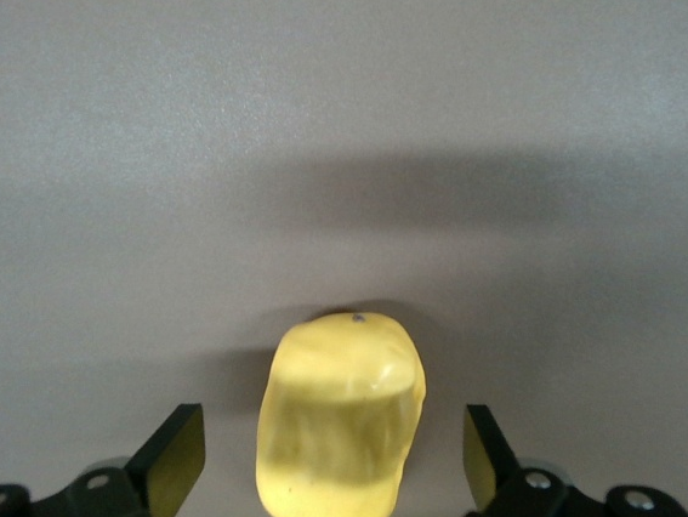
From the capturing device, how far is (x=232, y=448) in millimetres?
207

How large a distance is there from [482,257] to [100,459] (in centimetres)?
18.7

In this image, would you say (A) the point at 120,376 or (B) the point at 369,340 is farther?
(A) the point at 120,376

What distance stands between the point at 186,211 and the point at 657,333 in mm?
201

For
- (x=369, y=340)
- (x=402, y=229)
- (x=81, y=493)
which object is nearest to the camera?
(x=81, y=493)

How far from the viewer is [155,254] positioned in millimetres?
191

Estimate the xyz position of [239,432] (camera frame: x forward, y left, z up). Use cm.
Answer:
(20.5, 4.5, -7.6)

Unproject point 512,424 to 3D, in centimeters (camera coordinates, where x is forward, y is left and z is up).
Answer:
(20.2, -7.4, -7.3)

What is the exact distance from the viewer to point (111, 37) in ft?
0.575

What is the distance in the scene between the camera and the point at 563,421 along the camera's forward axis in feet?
0.661

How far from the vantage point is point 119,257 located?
0.192 m

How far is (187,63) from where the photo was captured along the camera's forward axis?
17.6cm

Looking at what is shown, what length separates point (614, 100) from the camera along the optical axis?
6.88 inches

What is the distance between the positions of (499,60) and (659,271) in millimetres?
108

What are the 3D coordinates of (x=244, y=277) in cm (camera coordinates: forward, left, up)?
(19.2, 4.0, -0.8)

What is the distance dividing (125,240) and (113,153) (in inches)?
1.34

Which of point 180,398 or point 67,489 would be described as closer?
point 67,489

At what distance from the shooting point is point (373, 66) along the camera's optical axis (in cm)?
17.5

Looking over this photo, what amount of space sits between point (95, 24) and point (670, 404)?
27.9cm

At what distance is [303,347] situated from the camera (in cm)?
16.6

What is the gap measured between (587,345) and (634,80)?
0.107m

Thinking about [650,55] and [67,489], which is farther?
[650,55]

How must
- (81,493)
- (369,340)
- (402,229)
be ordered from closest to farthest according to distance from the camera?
(81,493) → (369,340) → (402,229)
